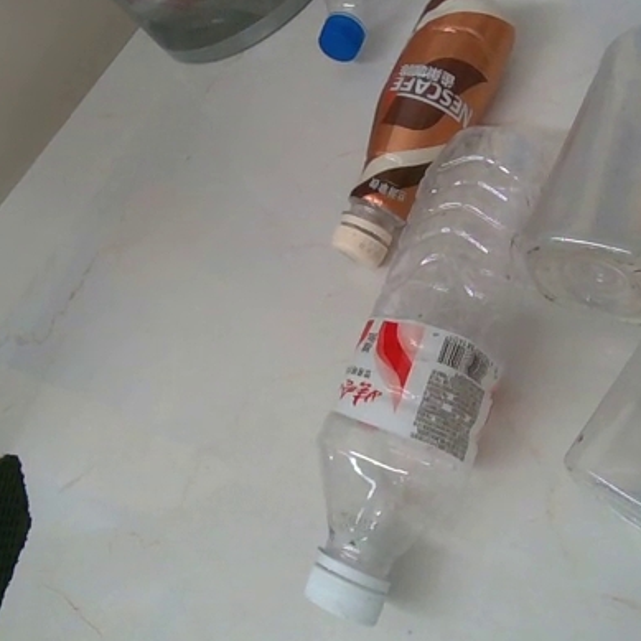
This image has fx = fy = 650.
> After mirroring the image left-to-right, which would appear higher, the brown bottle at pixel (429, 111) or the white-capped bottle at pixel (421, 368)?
The brown bottle
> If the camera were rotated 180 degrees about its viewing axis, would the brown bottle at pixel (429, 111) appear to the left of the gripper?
Yes
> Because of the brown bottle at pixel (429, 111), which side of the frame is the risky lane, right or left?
Right
